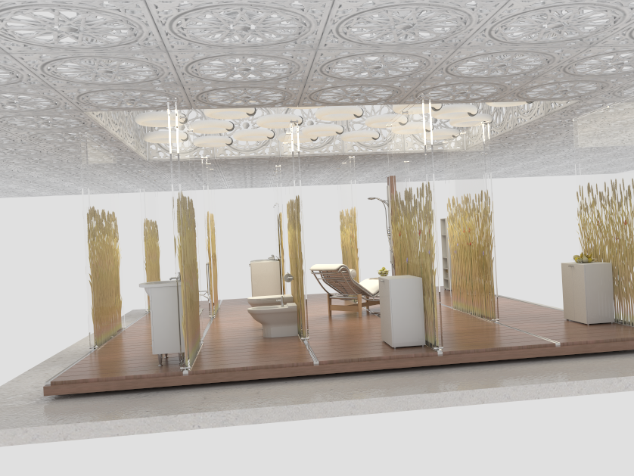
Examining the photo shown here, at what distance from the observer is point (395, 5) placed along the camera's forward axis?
15.2 ft

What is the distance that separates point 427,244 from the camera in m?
6.79

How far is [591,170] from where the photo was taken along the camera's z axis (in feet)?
27.2

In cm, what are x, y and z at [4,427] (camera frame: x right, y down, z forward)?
(-247, 150, 542)

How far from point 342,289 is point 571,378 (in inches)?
190

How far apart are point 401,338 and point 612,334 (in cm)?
230

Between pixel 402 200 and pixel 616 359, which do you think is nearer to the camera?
pixel 616 359

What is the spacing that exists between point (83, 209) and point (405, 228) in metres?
3.85

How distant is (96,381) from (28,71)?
113 inches

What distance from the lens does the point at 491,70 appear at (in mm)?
6631

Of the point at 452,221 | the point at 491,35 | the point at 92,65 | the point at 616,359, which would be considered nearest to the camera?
the point at 491,35

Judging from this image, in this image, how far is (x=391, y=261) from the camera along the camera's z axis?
1380 cm

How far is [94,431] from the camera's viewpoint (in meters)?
5.42

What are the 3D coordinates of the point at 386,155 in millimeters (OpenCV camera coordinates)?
(1411, -1661, 13458)

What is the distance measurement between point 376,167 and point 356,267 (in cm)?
465

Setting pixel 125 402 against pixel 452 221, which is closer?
pixel 125 402

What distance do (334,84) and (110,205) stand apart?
4009 millimetres

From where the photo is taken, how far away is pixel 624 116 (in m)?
7.49

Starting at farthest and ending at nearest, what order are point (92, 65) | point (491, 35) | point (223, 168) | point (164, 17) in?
point (223, 168) → point (92, 65) → point (491, 35) → point (164, 17)

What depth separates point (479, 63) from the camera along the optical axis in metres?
6.34

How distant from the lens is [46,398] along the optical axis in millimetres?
6389

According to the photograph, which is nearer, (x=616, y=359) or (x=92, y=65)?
(x=92, y=65)

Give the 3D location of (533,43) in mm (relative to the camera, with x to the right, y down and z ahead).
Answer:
(1879, -1686, 5735)
